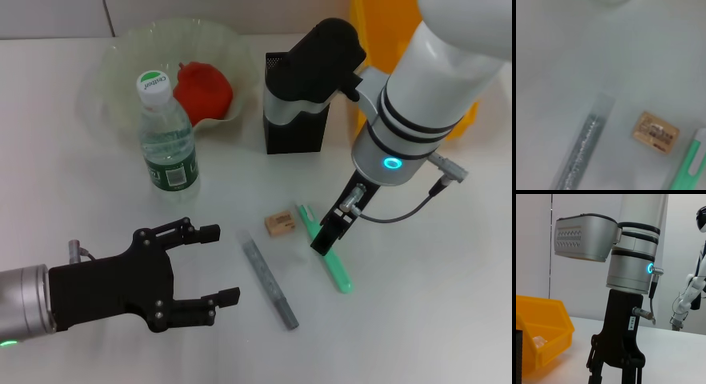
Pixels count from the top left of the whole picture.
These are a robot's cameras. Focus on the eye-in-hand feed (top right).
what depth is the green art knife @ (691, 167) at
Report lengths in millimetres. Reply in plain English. The green art knife @ (691, 167) has a depth from the camera of 197 millimetres.
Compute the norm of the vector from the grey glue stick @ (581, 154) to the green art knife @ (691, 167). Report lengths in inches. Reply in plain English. The vector from the grey glue stick @ (581, 154) to the green art knife @ (691, 167) has a length of 3.2 inches.
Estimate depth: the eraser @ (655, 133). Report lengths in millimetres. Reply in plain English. The distance between the lens and the eraser @ (655, 133) is 203 millimetres.
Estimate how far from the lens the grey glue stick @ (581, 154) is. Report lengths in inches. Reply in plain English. Measured from the camera, the grey glue stick @ (581, 154) is 8.2 inches away.
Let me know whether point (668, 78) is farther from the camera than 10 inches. no
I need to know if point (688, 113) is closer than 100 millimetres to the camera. no
